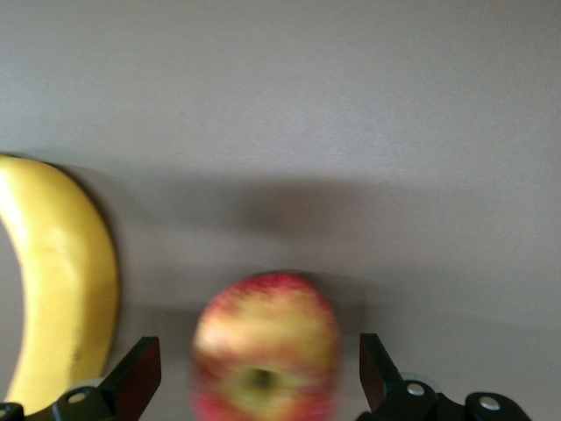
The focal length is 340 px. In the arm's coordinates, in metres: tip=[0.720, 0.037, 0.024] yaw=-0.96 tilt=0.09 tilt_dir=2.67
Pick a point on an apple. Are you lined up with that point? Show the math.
Apple: pixel (267, 337)
Spot straight below the gripper: (261, 342)
Offset right in the image ≈ 0.006 m
Offset up in the image ≈ 0.013 m
Image right, in the arm's axes = (cos(yaw), sin(yaw)) = (cos(-0.96), sin(-0.96)) = (0.574, -0.819)
Image up, in the arm's axes = (-sin(yaw), cos(yaw)) = (0.819, 0.574)
Move = offset right * image right + offset up * image up = 0.006 * (0.574, -0.819) + 0.013 * (0.819, 0.574) = (0.014, 0.003) m
Goal = tip + move = (0.720, 0.037) + (0.014, 0.003) = (0.734, 0.040) m
Length of the move = sqrt(0.014^2 + 0.003^2) = 0.014 m
Lined up (within 0.02 m)? 0.014 < 0.02, so yes
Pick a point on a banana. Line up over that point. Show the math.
Banana: pixel (59, 236)
Spot straight below the gripper: (261, 342)
Offset right in the image ≈ -0.102 m
Offset up in the image ≈ 0.052 m
Image right, in the arm's axes = (cos(yaw), sin(yaw)) = (cos(-0.96), sin(-0.96)) = (0.574, -0.819)
Image up, in the arm's axes = (-sin(yaw), cos(yaw)) = (0.819, 0.574)
Move = offset right * image right + offset up * image up = -0.102 * (0.574, -0.819) + 0.052 * (0.819, 0.574) = (-0.016, 0.113) m
Goal = tip + move = (0.720, 0.037) + (-0.016, 0.113) = (0.704, 0.150) m
Length of the move = sqrt((-0.016)^2 + 0.113^2) = 0.114 m
Lined up before the move (within 0.02 m)? 0.114 >= 0.02, so no
